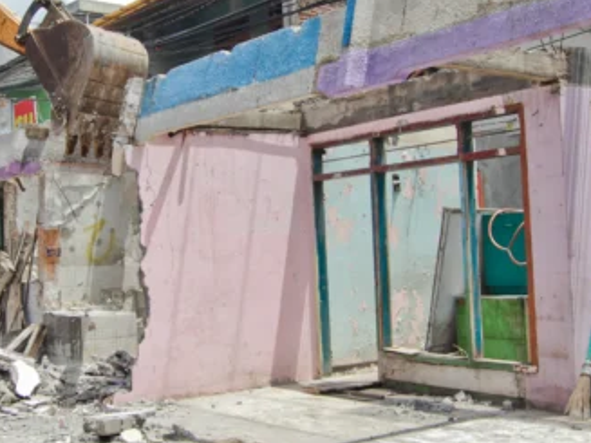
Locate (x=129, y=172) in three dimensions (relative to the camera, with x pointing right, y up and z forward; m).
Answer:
(-1.68, 0.49, 8.48)

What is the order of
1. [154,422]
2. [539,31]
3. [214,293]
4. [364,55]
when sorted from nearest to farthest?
1. [539,31]
2. [364,55]
3. [154,422]
4. [214,293]

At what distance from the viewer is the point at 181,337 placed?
8738 mm

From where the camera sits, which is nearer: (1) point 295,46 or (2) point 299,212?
(1) point 295,46

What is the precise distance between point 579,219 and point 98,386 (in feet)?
15.8

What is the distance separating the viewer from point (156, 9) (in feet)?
58.8

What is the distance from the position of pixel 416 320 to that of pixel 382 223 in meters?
1.83

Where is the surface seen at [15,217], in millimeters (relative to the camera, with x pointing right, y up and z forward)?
(-3467, 45, 10278)

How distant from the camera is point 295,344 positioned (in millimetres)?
9706

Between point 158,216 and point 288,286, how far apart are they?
1837 mm

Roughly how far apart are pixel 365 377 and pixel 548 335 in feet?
8.93

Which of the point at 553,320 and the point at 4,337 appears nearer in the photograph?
the point at 553,320

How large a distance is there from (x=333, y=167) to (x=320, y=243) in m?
1.07

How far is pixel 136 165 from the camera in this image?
8460 millimetres

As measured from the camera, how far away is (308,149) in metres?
9.87

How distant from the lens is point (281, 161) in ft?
31.5

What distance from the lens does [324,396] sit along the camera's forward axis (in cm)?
884

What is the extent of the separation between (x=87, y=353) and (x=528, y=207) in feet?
14.8

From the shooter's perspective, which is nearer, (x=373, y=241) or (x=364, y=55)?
(x=364, y=55)

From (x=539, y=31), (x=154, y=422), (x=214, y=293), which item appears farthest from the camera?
(x=214, y=293)

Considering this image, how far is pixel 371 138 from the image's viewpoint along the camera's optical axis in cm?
927

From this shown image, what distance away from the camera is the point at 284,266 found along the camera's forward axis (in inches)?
377

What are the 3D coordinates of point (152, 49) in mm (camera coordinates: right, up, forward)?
(-3165, 3799, 18586)
